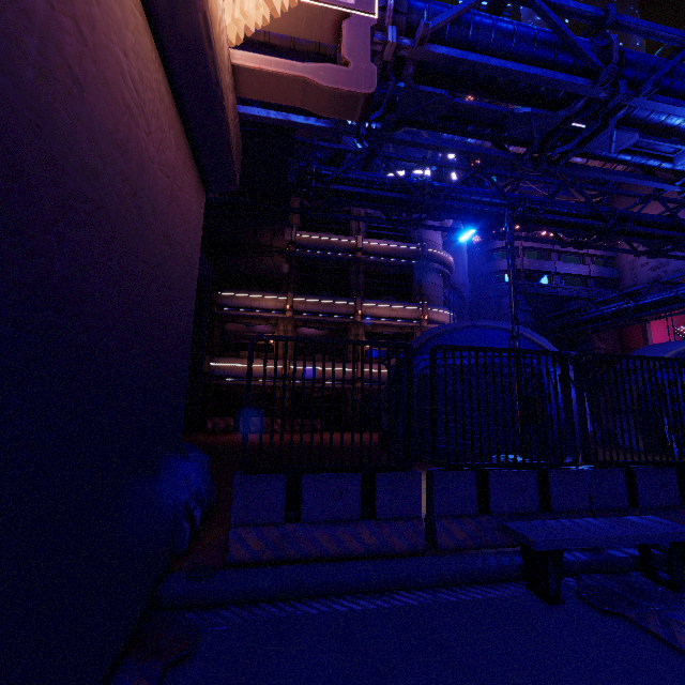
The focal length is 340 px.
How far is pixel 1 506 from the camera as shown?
4.64 feet

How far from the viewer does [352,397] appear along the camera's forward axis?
15.9 feet

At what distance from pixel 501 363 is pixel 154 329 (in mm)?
4807

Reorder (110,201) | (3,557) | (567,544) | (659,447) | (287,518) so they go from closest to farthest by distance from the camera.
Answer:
(3,557), (110,201), (567,544), (287,518), (659,447)

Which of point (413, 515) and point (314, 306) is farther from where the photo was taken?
point (314, 306)

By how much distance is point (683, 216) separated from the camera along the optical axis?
3750 cm

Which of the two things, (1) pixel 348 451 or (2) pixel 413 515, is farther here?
(1) pixel 348 451

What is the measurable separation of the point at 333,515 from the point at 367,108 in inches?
216

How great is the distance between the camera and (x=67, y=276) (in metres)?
1.77

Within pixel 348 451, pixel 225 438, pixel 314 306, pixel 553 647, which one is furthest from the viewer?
pixel 314 306

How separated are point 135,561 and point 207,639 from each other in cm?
92

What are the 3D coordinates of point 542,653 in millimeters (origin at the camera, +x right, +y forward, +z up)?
(1674, 2873, -2608)

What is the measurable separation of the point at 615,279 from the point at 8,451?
57.3 metres

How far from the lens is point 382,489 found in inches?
182

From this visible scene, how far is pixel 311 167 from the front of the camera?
14.2m

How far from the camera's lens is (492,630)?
3.14 metres

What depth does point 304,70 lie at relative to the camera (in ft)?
14.2

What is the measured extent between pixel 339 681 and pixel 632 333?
44.8 m

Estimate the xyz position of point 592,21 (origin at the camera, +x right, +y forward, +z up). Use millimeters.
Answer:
(5527, 7574, 7089)

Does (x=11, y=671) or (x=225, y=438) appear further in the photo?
(x=225, y=438)

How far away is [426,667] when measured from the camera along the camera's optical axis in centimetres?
269

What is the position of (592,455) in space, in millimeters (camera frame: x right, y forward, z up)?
(9269, 12703, -4188)

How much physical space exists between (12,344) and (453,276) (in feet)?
125
